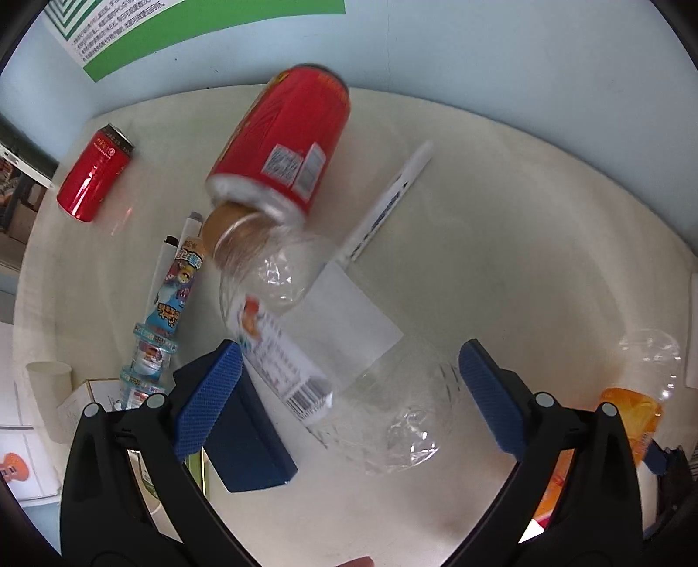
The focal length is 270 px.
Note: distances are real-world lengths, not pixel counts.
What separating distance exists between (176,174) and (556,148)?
0.38 metres

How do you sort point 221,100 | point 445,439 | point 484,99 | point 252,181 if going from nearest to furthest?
1. point 252,181
2. point 445,439
3. point 484,99
4. point 221,100

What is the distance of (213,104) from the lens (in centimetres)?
22.7

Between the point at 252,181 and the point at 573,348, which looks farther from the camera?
the point at 573,348

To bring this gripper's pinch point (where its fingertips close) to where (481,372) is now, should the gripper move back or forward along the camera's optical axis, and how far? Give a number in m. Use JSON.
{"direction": "back", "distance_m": 0.041}

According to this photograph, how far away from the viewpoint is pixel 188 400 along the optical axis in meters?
0.07

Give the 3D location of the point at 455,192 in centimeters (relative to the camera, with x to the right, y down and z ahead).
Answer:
(7.7, -6.7, 18.5)

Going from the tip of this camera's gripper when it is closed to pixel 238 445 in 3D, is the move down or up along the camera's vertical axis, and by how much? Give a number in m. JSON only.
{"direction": "down", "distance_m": 0.068}

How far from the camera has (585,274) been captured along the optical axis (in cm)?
16.4

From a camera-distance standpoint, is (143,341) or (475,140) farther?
(475,140)

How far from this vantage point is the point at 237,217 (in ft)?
0.41

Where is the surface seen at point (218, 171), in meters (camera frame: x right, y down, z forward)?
(-0.072, -0.059, 0.124)

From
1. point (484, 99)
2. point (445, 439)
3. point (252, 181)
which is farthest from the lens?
point (484, 99)

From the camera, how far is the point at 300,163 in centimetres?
13.5

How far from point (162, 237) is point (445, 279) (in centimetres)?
23.6

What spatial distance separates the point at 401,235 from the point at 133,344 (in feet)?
0.81

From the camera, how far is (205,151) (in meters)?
0.21

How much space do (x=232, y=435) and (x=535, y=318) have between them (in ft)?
0.73

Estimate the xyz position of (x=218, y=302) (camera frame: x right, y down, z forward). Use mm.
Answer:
(-98, 15, 178)

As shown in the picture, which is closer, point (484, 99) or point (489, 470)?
point (489, 470)

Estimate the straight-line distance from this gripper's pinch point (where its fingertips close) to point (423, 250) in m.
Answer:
0.09

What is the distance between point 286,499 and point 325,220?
8.35 inches

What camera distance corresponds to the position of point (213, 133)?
21.6 centimetres

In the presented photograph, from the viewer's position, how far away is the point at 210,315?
176mm

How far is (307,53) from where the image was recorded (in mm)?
187

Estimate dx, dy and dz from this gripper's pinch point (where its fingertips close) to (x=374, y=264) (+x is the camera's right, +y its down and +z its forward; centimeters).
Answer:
(1.5, -4.6, 4.8)

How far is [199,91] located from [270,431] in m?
0.38
